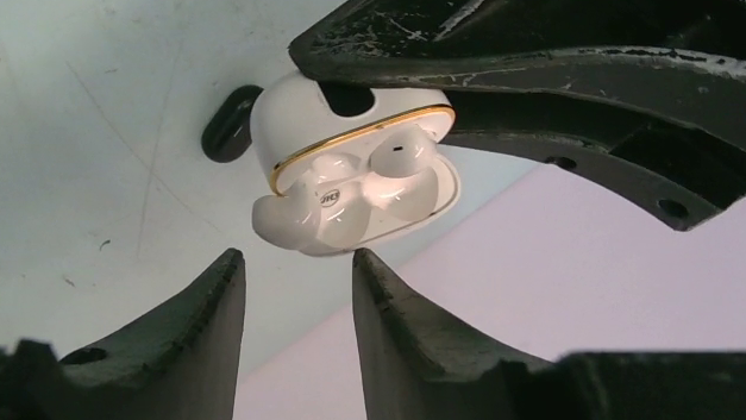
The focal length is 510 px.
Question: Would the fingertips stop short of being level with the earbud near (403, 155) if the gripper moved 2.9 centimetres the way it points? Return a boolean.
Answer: false

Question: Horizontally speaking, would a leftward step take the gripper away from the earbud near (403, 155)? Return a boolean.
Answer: true

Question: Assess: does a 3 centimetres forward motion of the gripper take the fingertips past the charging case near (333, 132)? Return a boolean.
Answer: true

